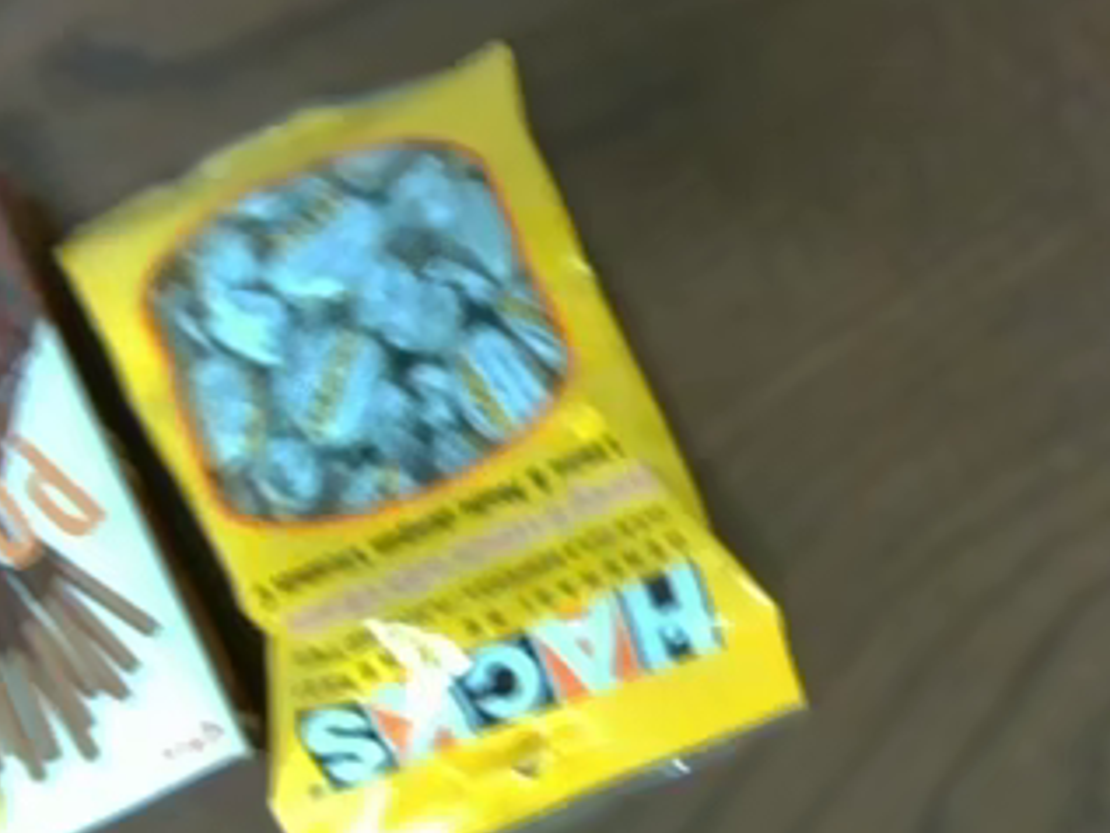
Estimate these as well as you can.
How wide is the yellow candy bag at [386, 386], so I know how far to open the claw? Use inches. About 3.8in, judging by the image.
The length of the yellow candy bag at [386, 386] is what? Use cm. I make the yellow candy bag at [386, 386] about 16.3cm.
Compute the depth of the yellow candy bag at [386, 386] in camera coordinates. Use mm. Somewhere near 239mm.
